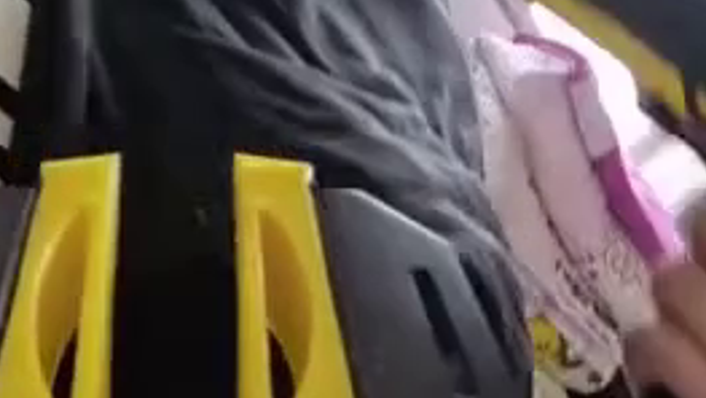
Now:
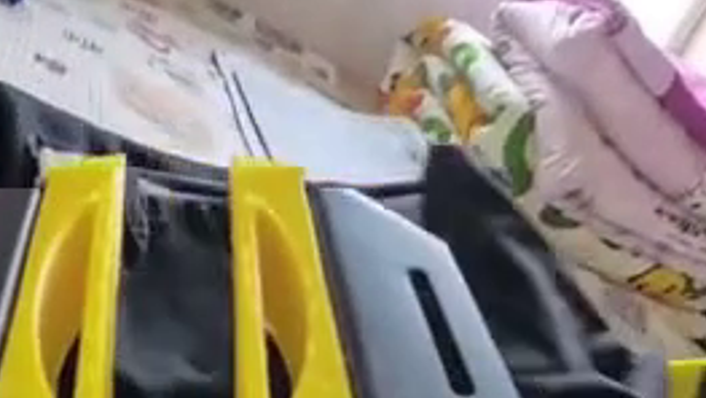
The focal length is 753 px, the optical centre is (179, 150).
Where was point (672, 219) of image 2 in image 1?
[567, 278]
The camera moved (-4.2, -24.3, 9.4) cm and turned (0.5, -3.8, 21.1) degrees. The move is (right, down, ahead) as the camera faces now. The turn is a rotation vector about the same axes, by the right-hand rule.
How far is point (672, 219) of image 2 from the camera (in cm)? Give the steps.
Match in image 1: (567, 278)
Lens distortion: too large to triangulate
Estimated depth ≈ 172.4 cm
